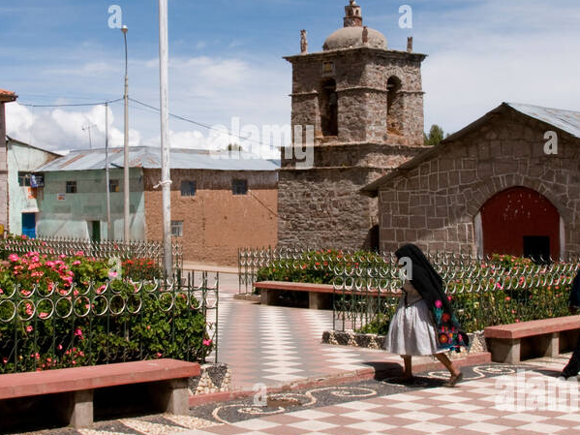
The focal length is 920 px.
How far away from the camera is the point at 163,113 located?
18186 mm

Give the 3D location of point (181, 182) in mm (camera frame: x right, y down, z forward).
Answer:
(-4958, -1597, 41836)

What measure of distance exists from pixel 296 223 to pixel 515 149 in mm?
10618

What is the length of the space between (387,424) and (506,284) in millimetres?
5380

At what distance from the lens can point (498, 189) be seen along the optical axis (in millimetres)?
25586

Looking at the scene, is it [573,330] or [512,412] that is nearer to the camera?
[512,412]

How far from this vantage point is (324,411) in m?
8.30

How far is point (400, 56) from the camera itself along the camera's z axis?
3222 cm

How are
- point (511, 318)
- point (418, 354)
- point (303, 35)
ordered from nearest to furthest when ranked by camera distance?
point (418, 354) < point (511, 318) < point (303, 35)

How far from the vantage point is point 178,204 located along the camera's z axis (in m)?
41.7

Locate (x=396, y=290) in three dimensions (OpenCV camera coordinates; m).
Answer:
(1.60, 1.09, 13.94)

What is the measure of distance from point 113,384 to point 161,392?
0.76 metres

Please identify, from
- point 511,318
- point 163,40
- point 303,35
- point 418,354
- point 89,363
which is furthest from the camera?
point 303,35

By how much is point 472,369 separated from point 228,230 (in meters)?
30.7

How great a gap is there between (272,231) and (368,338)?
29.0 meters

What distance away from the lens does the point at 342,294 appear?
14327mm

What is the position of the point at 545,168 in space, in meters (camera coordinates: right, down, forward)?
(6.76, -1.31, 24.54)

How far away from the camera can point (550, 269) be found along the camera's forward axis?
1346 cm

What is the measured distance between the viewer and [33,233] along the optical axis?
4871 cm

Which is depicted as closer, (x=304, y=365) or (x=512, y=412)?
(x=512, y=412)

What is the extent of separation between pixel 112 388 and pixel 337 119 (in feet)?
83.3

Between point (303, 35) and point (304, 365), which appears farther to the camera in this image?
point (303, 35)

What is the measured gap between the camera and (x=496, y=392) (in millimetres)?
9364
